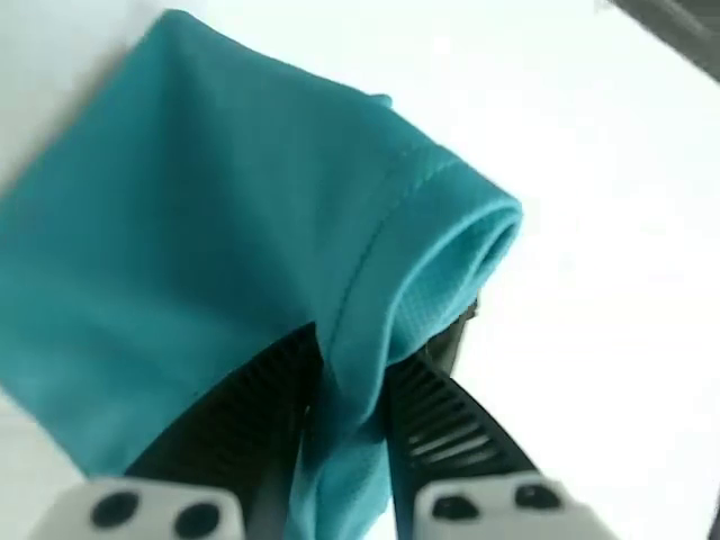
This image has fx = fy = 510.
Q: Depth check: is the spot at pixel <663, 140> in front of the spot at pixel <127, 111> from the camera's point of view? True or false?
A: False.
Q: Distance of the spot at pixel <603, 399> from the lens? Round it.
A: The camera is 31 centimeters from the spot at pixel <603, 399>.
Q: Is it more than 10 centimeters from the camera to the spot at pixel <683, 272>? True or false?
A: True.
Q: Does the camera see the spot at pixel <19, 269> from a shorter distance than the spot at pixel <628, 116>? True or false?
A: True.
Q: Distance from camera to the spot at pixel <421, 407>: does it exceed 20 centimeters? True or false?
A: False.
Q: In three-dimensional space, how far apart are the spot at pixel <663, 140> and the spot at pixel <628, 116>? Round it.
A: ~3 centimeters
